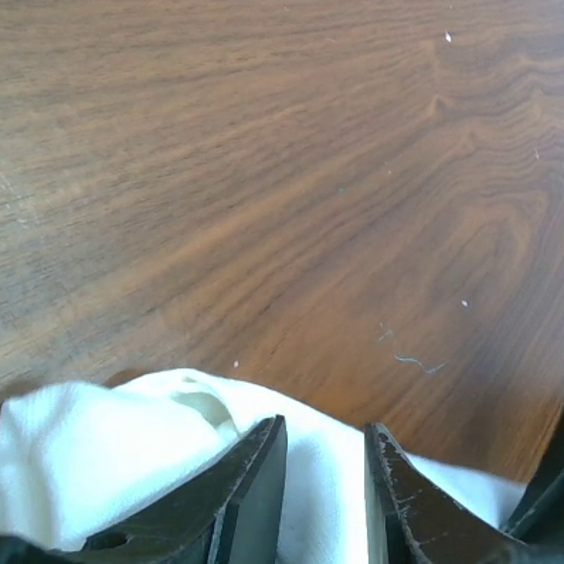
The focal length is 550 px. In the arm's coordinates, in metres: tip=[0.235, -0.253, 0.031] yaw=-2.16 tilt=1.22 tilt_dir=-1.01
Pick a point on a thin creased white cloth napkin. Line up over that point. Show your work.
Thin creased white cloth napkin: pixel (84, 454)
Where the gripper would land: (291, 436)
Offset right in the image ≈ -0.059 m
Offset up in the image ≈ -0.005 m
Image right, in the arm's axes = (cos(yaw), sin(yaw)) = (cos(-2.16), sin(-2.16)) = (-0.556, -0.831)
Image up, in the arm's axes = (-sin(yaw), cos(yaw)) = (0.831, -0.556)
Move = offset right × image right + offset up × image up = -0.059 × (-0.556, -0.831) + (-0.005) × (0.831, -0.556) = (0.029, 0.052) m
New position = tip + move = (0.235, -0.253) + (0.029, 0.052) = (0.264, -0.201) m
Length of the move = √(0.029² + 0.052²) = 0.060 m
Lined up before moving (within 0.02 m)? 0.060 ≥ 0.02, so no
